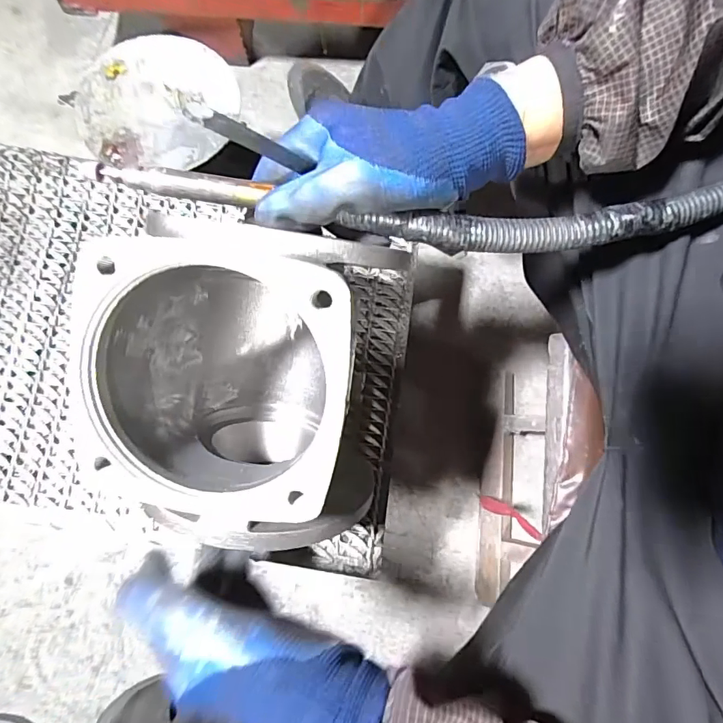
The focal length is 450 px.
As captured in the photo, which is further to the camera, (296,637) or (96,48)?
(96,48)

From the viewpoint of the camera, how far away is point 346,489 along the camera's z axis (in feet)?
1.46

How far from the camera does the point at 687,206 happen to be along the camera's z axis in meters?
0.27

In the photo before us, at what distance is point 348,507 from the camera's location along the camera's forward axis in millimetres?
442

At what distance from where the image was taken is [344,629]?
0.60 m

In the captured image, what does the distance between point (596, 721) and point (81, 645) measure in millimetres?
628

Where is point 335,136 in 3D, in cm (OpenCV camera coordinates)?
(-1.4, -11.9, 23.9)

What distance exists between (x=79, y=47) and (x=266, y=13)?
340 millimetres

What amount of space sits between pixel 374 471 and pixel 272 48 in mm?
742

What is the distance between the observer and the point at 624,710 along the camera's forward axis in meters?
0.25

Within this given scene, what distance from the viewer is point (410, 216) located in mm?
264

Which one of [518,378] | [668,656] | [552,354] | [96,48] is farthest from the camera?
[96,48]

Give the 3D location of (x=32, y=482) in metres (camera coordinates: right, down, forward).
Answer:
(-0.322, 0.119, 0.442)

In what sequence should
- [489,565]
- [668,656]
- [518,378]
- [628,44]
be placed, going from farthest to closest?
1. [518,378]
2. [489,565]
3. [668,656]
4. [628,44]

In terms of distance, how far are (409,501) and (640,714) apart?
394 mm

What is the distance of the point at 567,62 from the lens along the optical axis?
23.8cm

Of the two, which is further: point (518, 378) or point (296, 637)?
point (518, 378)

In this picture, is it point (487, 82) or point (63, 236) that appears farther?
point (63, 236)

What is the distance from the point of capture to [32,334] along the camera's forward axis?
46.8 cm

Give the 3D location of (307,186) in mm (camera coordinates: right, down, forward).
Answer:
(-29, -93, 240)

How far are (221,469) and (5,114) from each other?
0.78m

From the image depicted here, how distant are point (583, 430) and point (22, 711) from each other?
756 mm

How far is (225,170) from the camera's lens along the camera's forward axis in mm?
470
